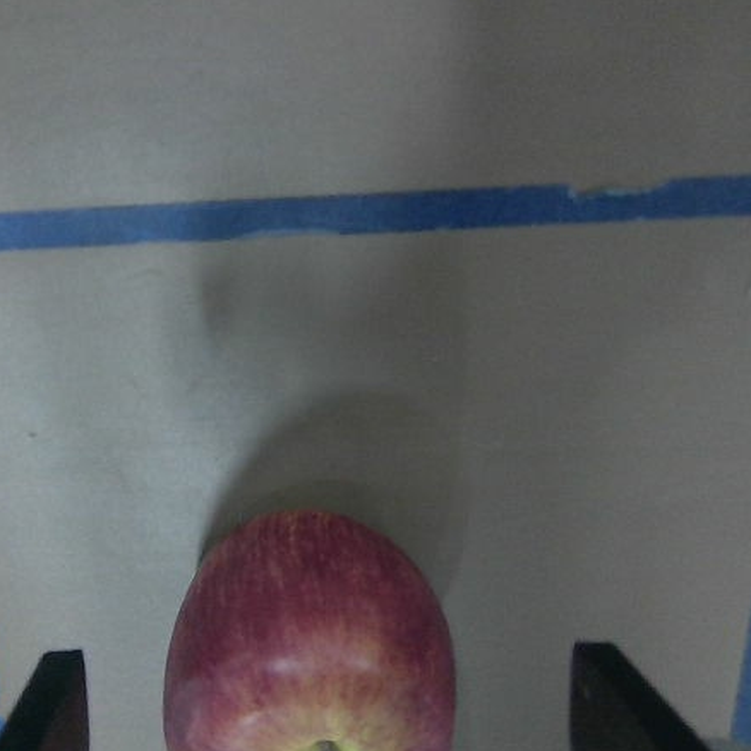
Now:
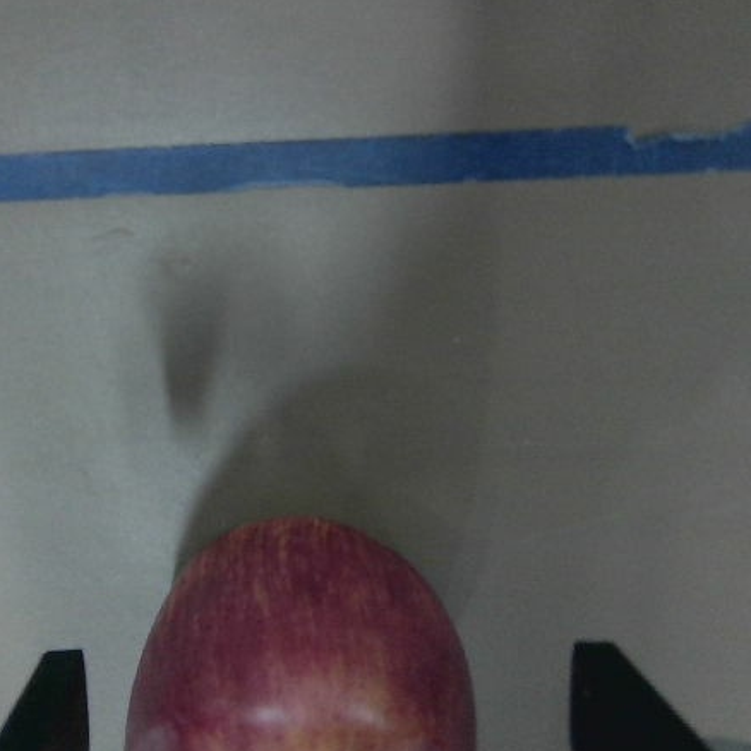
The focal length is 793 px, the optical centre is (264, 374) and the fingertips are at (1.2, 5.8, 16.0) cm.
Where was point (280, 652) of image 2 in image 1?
[293, 615]
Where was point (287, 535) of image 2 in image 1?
[295, 524]
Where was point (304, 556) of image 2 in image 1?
[310, 540]
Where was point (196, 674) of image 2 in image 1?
[224, 634]
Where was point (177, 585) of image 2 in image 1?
[203, 567]
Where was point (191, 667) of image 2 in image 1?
[220, 629]
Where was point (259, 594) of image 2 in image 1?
[274, 570]
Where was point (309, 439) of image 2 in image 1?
[313, 444]
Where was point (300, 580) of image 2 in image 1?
[308, 559]
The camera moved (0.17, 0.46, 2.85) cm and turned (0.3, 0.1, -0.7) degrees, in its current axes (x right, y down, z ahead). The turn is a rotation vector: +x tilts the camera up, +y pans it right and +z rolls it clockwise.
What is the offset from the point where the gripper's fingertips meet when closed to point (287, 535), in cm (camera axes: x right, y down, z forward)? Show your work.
In image 1: (295, 524)
Lens distortion: small
With the camera's turn undone = (295, 524) rotated by (-0.3, -0.1, 0.7) degrees = (292, 529)
Parallax in y = 529 − 535 = -6 px, too small to triangulate
Depth ≈ 16.7 cm
Right of the camera = (x − centre x) × depth / focal length = (287 − 264) × 16.7 / 793 = 0.5 cm
Down from the camera = (y − centre y) × depth / focal length = (535 − 374) × 16.7 / 793 = 3.4 cm
Offset = (right, down, depth) − fingertips = (0.5, 3.4, 16.7) − (1.2, 5.8, 16.0) = (-0.7, -2.4, 0.7) cm
Between the fingers? no
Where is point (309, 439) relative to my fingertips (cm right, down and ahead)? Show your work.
In image 1: (313, 444)
Lens distortion: small, but the shift is too small to rely on once the turn is undone
Depth ≈ 16.7 cm
Right of the camera = (x − centre x) × depth / focal length = (309 − 264) × 16.7 / 793 = 0.9 cm
Down from the camera = (y − centre y) × depth / focal length = (439 − 374) × 16.7 / 793 = 1.4 cm
Offset = (right, down, depth) − fingertips = (0.9, 1.4, 16.7) − (1.2, 5.8, 16.0) = (-0.3, -4.4, 0.7) cm
Between the fingers? no
